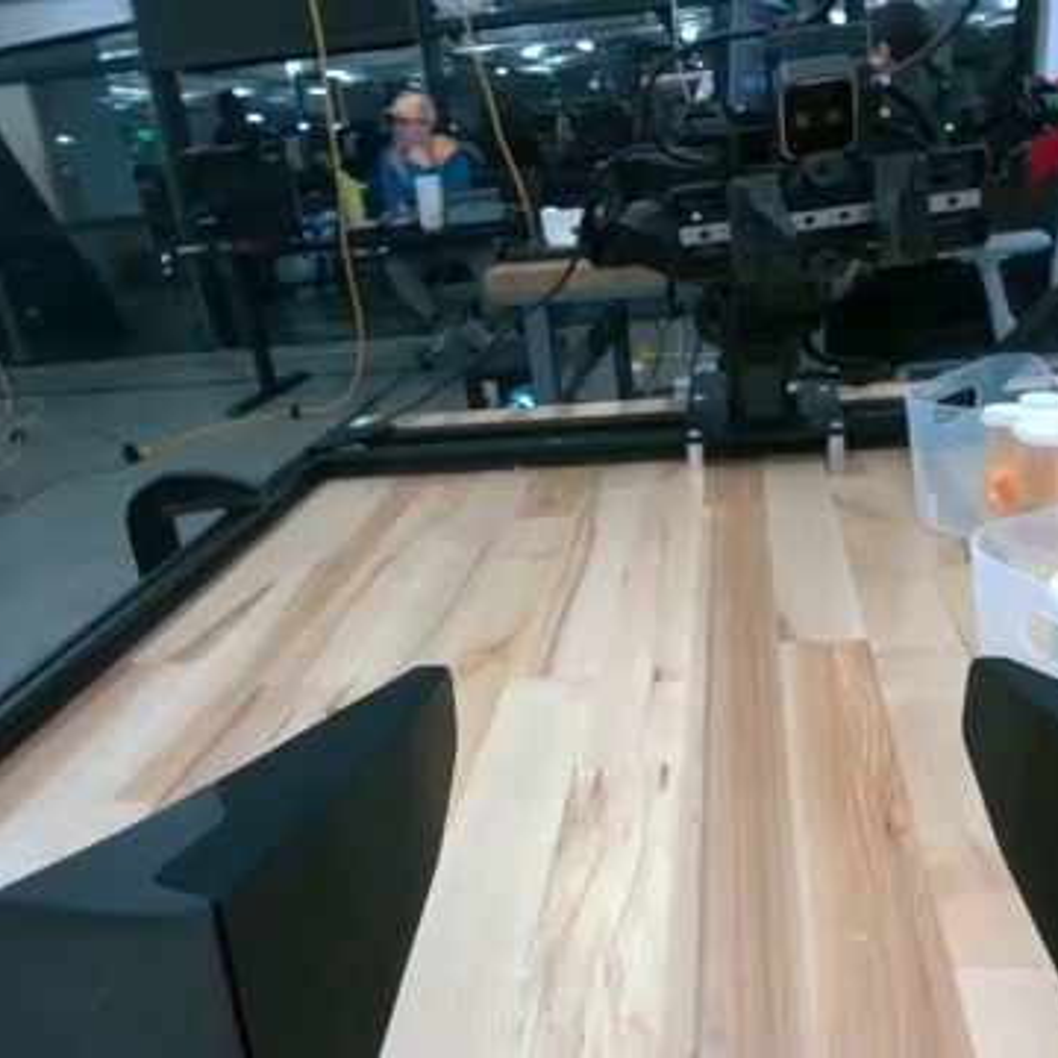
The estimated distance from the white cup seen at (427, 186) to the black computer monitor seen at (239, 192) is 70 cm.
